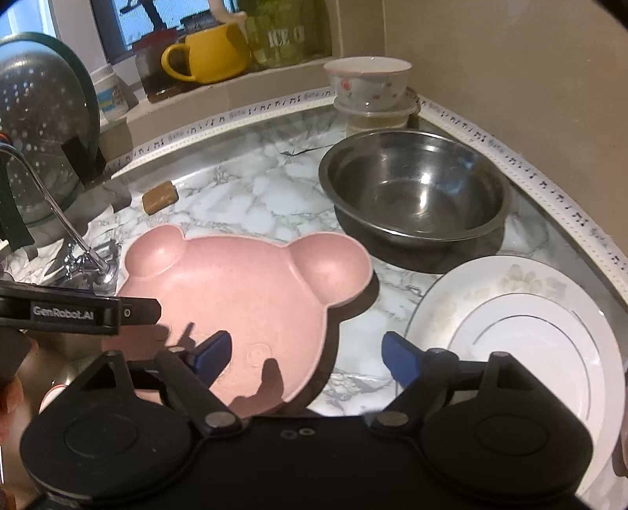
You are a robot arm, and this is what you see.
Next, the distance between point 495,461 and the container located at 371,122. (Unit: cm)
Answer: The straight-line distance between point 495,461 and the container located at 371,122 is 37.5 centimeters.
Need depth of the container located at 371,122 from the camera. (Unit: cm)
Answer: The depth of the container located at 371,122 is 33.7 centimeters.
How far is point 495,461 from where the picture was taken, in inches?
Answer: The estimated depth of point 495,461 from the camera is 1.5 inches.
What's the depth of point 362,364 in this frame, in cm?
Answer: The camera is separated from point 362,364 by 19.8 centimeters.
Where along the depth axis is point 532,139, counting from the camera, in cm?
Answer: The distance between the lens and point 532,139 is 20.6 centimeters.
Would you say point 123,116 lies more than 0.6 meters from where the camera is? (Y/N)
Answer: N
